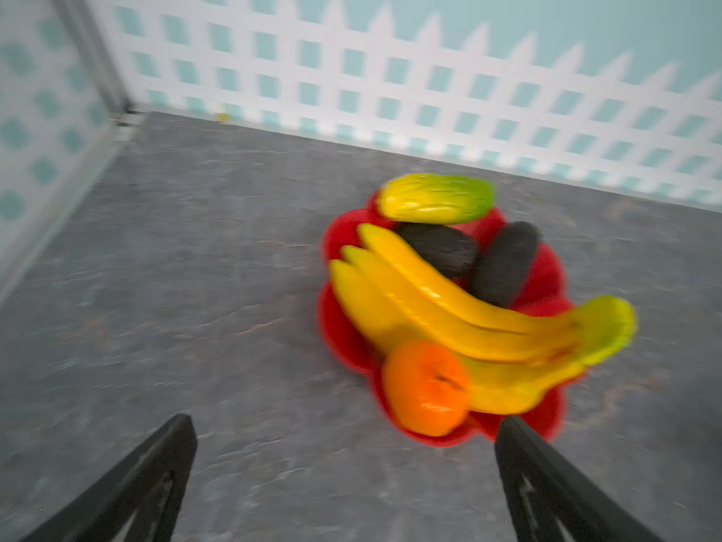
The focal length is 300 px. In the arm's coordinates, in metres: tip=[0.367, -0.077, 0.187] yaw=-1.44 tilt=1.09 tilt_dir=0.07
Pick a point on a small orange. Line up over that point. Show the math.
Small orange: pixel (425, 379)
Going straight down, the gripper lands at: (312, 471)
Gap right in the picture ≈ 0.070 m
Gap up in the picture ≈ 0.045 m
Picture right, in the arm's axes = (cos(yaw), sin(yaw)) = (cos(-1.44), sin(-1.44)) = (0.130, -0.991)
Picture up, in the arm's axes = (-sin(yaw), cos(yaw)) = (0.991, 0.130)
Move = gap right * picture right + gap up * picture up = 0.070 * (0.130, -0.991) + 0.045 * (0.991, 0.130) = (0.054, -0.064) m
Target = tip + move = (0.367, -0.077) + (0.054, -0.064) = (0.421, -0.141) m
Length of the move = sqrt(0.054^2 + (-0.064)^2) = 0.084 m
Lined up already (within 0.02 m)? 0.084 >= 0.02, so no
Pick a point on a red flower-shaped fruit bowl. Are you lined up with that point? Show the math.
Red flower-shaped fruit bowl: pixel (543, 300)
Going straight down, the gripper lands at: (312, 471)
Gap right in the picture ≈ 0.224 m
Gap up in the picture ≈ 0.134 m
Picture right, in the arm's axes = (cos(yaw), sin(yaw)) = (cos(-1.44), sin(-1.44)) = (0.130, -0.991)
Picture up, in the arm's axes = (-sin(yaw), cos(yaw)) = (0.991, 0.130)
Move = gap right * picture right + gap up * picture up = 0.224 * (0.130, -0.991) + 0.134 * (0.991, 0.130) = (0.162, -0.205) m
Target = tip + move = (0.367, -0.077) + (0.162, -0.205) = (0.529, -0.282) m
Length of the move = sqrt(0.162^2 + (-0.205)^2) = 0.261 m
Lined up (within 0.02 m)? 0.261 >= 0.02, so no
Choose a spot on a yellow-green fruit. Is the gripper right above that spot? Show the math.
Yellow-green fruit: pixel (425, 198)
Going straight down, the gripper lands at: (312, 471)
Gap right in the picture ≈ 0.099 m
Gap up in the picture ≈ 0.211 m
Picture right, in the arm's axes = (cos(yaw), sin(yaw)) = (cos(-1.44), sin(-1.44)) = (0.130, -0.991)
Picture up, in the arm's axes = (-sin(yaw), cos(yaw)) = (0.991, 0.130)
Move = gap right * picture right + gap up * picture up = 0.099 * (0.130, -0.991) + 0.211 * (0.991, 0.130) = (0.222, -0.071) m
Target = tip + move = (0.367, -0.077) + (0.222, -0.071) = (0.589, -0.148) m
Length of the move = sqrt(0.222^2 + (-0.071)^2) = 0.233 m
Lined up (within 0.02 m)? 0.233 >= 0.02, so no
